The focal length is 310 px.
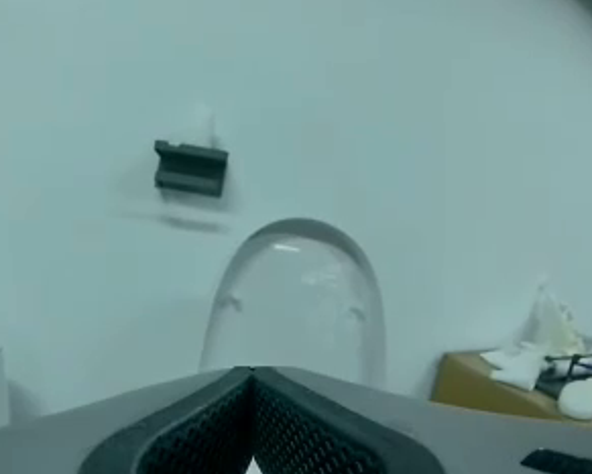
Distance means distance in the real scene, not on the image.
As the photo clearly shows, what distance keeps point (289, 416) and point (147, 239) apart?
675 mm

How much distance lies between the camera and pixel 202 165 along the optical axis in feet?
2.15

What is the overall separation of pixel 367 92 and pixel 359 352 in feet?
2.18

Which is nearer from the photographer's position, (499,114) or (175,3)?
(175,3)

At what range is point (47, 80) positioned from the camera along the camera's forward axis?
1.882ft

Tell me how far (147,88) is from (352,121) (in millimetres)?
541

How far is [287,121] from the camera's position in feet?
2.44

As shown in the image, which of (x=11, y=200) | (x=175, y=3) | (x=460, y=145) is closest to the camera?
(x=11, y=200)

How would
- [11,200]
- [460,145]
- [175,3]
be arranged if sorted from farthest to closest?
1. [460,145]
2. [175,3]
3. [11,200]

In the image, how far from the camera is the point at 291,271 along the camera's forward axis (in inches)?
22.62

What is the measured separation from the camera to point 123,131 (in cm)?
63.9

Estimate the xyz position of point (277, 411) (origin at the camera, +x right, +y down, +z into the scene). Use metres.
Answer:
(-0.004, 0.056, 0.092)

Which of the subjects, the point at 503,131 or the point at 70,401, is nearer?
the point at 70,401

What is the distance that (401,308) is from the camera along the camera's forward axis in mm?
838

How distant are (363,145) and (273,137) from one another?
0.797 feet

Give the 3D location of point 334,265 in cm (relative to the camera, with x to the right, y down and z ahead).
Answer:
(7.7, 5.6, 60.8)

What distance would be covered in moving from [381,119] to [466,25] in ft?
1.91

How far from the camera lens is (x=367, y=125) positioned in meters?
0.80

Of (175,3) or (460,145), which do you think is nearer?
(175,3)

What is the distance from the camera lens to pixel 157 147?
58.8 centimetres

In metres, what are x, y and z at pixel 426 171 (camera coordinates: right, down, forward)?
(0.376, -0.181, 0.853)

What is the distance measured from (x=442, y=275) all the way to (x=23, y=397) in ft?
3.99

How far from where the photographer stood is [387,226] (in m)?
0.82
